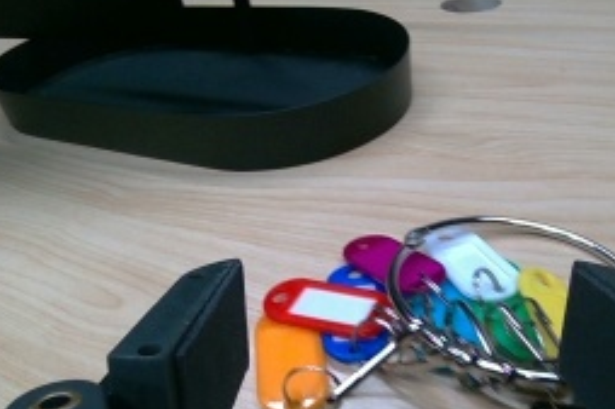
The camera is 0.13 metres above the table.
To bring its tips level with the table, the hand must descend 0.05 metres.
